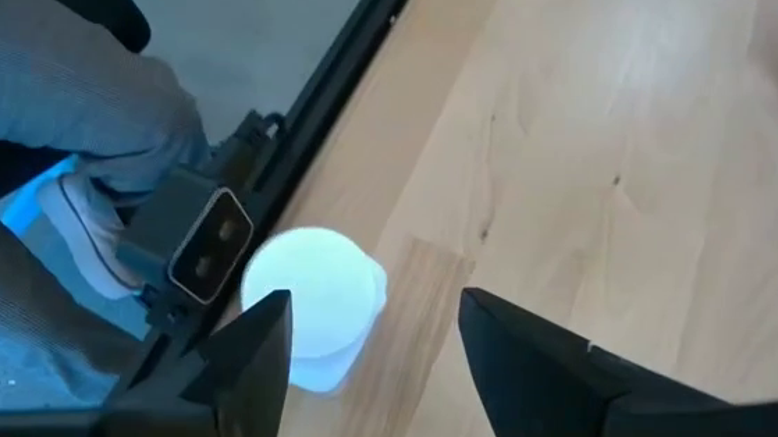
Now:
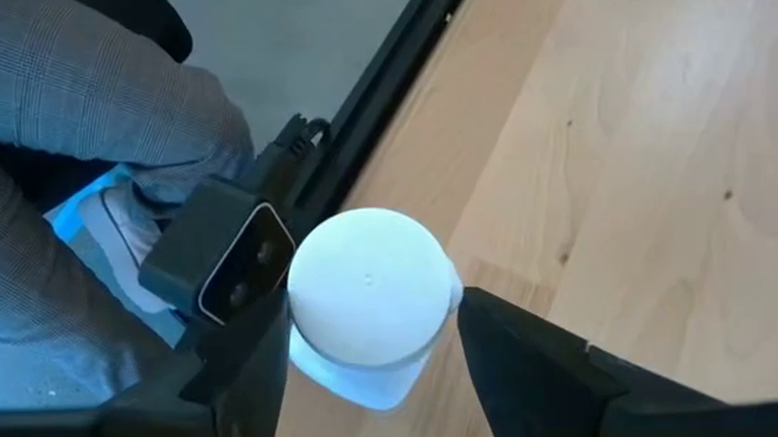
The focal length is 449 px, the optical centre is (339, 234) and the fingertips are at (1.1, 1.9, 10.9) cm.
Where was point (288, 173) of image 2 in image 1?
[246, 161]
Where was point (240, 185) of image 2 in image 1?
[201, 173]
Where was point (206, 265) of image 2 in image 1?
[175, 241]
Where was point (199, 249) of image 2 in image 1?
[168, 227]
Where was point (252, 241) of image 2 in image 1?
[214, 221]
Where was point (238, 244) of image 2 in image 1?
[203, 224]
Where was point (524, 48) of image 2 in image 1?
[457, 48]
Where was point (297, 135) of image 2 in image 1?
[253, 128]
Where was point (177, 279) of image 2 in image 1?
[149, 253]
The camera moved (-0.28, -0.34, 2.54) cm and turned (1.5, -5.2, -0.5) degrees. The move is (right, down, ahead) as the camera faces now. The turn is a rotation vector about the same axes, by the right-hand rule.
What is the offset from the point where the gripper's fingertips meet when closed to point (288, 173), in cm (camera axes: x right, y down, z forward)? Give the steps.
Match in image 1: (246, 161)
Lens distortion: small
With the camera's turn undone = (246, 161) rotated by (-1.5, 5.2, 0.5) degrees = (289, 173)
Shift in x = 289 − 288 = 1 px, too small to triangulate
Depth ≈ 17.6 cm
Right of the camera = (x − centre x) × depth / focal length = (288 − 339) × 17.6 / 449 = -2.0 cm
Down from the camera = (y − centre y) × depth / focal length = (173 − 234) × 17.6 / 449 = -2.4 cm
Offset = (right, down, depth) − fingertips = (-2.0, -2.4, 17.6) − (1.1, 1.9, 10.9) = (-3.1, -4.3, 6.7) cm
Between the fingers? no
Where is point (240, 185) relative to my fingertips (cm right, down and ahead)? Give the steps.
Match in image 1: (201, 173)
Lens distortion: small
With the camera's turn undone = (201, 173) rotated by (-1.5, 5.2, 0.5) degrees = (245, 185)
Shift in x = 245 − 240 = 5 px, too small to triangulate
Depth ≈ 15.4 cm
Right of the camera = (x − centre x) × depth / focal length = (240 − 339) × 15.4 / 449 = -3.4 cm
Down from the camera = (y − centre y) × depth / focal length = (185 − 234) × 15.4 / 449 = -1.7 cm
Offset = (right, down, depth) − fingertips = (-3.4, -1.7, 15.4) − (1.1, 1.9, 10.9) = (-4.5, -3.6, 4.5) cm
Between the fingers? no
